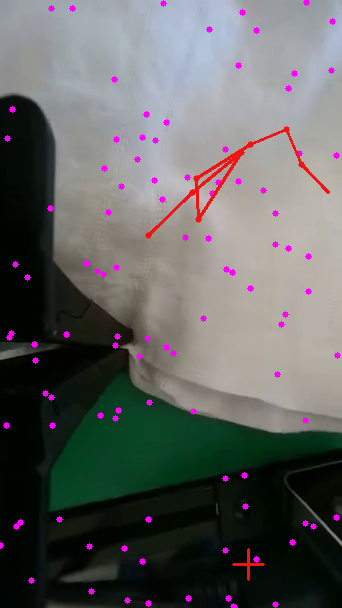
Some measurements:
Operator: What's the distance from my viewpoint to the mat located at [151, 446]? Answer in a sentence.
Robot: The camera sees the mat located at [151, 446] at a depth of 0.11 m.
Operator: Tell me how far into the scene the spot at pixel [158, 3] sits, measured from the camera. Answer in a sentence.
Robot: The distance from the camera to the spot at pixel [158, 3] is 0.11 m.
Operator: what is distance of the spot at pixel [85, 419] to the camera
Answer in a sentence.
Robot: The distance between the lens and the spot at pixel [85, 419] is 0.11 m.
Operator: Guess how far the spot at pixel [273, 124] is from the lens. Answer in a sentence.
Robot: The spot at pixel [273, 124] is at a depth of 0.12 m.
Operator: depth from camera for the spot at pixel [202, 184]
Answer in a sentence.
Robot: From where the picture was taken, the spot at pixel [202, 184] is about 0.12 m away.
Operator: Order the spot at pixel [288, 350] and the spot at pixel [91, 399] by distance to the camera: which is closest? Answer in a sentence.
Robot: Of the spot at pixel [288, 350] and the spot at pixel [91, 399], nearest the camera position is the spot at pixel [91, 399].
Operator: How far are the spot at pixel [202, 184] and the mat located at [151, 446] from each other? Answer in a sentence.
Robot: The estimated distance from the mat located at [151, 446] to the spot at pixel [202, 184] is 0.10 m.
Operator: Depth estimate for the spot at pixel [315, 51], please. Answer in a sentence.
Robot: From the lens, the spot at pixel [315, 51] is about 0.13 m away.
